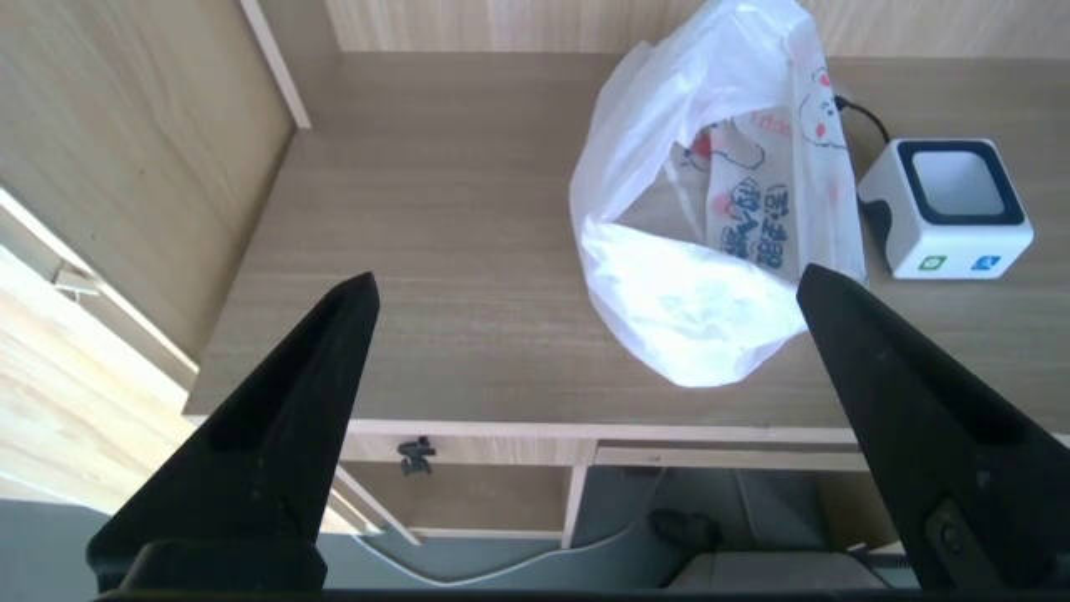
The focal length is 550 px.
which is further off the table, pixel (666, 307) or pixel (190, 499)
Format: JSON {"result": "pixel (190, 499)"}
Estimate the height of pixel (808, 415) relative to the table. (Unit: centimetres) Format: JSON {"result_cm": 0.0}
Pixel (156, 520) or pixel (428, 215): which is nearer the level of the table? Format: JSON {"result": "pixel (428, 215)"}
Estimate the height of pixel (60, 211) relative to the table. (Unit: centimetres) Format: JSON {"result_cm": 13.5}
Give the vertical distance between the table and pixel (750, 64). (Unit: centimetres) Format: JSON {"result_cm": 8.9}
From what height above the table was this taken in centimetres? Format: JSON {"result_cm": 38.5}
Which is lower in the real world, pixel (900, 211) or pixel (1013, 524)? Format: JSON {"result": "pixel (900, 211)"}
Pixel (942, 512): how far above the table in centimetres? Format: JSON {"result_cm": 29.8}
